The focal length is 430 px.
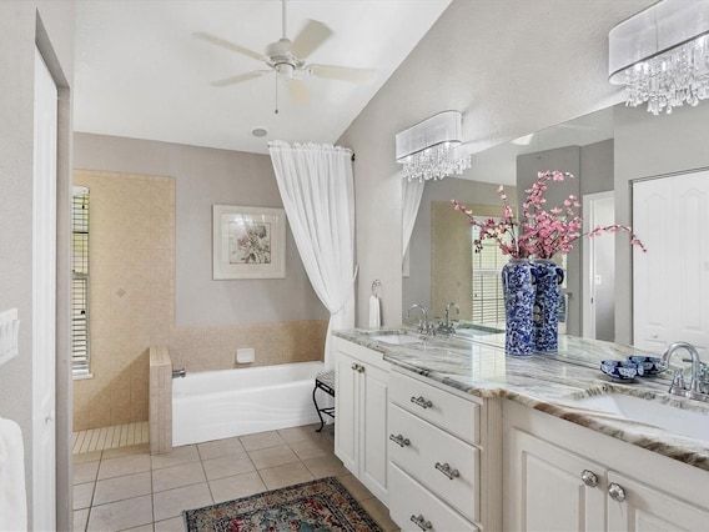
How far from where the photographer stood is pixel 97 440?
350cm

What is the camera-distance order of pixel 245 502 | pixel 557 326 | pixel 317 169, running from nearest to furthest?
pixel 557 326 < pixel 245 502 < pixel 317 169

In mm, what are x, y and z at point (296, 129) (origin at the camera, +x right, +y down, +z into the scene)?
(-532, -1250, 3935)

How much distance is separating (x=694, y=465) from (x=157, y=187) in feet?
13.5

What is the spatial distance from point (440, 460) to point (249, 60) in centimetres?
279

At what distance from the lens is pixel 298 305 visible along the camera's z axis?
4552mm

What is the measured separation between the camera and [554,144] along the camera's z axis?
2143mm

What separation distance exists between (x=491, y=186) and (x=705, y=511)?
183 cm

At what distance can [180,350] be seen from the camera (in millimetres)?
4024

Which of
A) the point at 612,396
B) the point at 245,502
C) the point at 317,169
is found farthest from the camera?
the point at 317,169

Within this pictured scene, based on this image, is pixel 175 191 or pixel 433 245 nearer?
pixel 433 245

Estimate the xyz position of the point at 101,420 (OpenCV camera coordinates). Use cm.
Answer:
(-221, 135, 375)

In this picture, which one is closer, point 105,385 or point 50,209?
point 50,209

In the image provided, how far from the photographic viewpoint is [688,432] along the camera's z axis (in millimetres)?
1373

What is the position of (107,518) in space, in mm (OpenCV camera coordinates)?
(-1391, 1425, 2415)

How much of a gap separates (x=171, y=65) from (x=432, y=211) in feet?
6.83

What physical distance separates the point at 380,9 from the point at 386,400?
2428 mm

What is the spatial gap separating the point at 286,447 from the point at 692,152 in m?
3.09

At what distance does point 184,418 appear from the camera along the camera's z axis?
11.1ft

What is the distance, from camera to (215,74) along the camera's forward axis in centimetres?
314

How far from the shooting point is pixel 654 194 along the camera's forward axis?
1.73 metres

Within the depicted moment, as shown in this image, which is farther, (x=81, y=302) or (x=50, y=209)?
(x=81, y=302)

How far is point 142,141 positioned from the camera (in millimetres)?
3903
